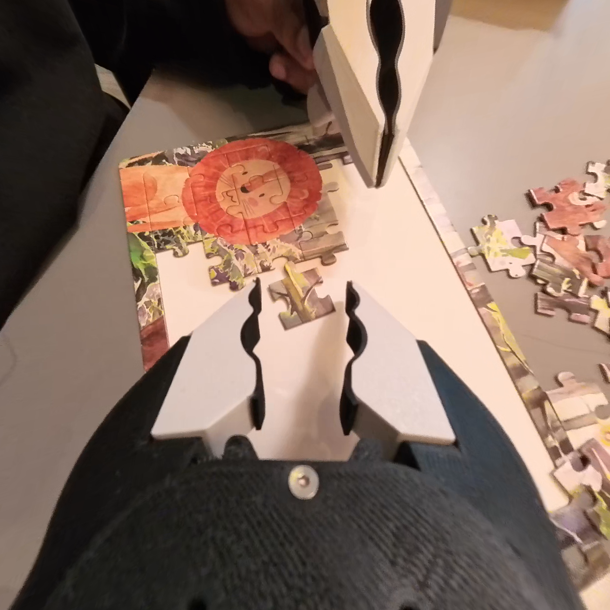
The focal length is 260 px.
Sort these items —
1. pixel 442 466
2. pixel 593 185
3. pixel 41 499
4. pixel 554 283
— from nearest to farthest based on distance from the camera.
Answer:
pixel 442 466 < pixel 41 499 < pixel 554 283 < pixel 593 185

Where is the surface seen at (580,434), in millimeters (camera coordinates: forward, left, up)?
(141, -153, -72)

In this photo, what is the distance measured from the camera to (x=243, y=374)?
7.7cm

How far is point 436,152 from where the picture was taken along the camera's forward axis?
19.9 cm

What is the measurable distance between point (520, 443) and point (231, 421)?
0.534ft

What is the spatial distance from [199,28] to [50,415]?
0.280 meters

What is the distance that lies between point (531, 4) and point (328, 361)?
400 mm

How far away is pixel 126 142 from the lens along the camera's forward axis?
201mm

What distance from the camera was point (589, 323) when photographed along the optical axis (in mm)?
161

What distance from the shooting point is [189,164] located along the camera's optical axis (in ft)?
0.639

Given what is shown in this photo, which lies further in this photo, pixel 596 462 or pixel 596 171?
pixel 596 171

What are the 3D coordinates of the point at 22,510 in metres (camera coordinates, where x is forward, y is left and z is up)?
(0.131, 0.145, -0.105)

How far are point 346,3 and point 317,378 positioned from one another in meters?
0.174

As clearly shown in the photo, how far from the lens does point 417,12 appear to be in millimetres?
117

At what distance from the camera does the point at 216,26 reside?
18.5 cm

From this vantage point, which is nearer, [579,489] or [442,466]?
[442,466]

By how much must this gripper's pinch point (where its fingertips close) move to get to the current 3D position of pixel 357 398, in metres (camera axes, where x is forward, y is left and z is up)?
(-0.082, -0.015, -0.040)

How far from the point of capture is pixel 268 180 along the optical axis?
19.1 centimetres

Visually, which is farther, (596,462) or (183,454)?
(596,462)

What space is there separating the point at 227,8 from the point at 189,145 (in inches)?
3.48

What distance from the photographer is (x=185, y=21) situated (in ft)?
0.625

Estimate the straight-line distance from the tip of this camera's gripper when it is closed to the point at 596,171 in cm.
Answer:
23.8

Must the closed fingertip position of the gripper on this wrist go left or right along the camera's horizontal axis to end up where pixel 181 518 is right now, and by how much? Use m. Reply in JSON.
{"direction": "left", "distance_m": 0.022}

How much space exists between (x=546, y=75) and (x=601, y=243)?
6.48 inches

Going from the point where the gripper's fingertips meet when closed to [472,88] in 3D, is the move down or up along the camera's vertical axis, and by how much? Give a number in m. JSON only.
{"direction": "up", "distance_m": 0.171}

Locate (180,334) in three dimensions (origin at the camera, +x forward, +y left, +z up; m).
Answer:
(0.157, 0.077, -0.018)

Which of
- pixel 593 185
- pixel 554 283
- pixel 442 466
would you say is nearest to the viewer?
pixel 442 466
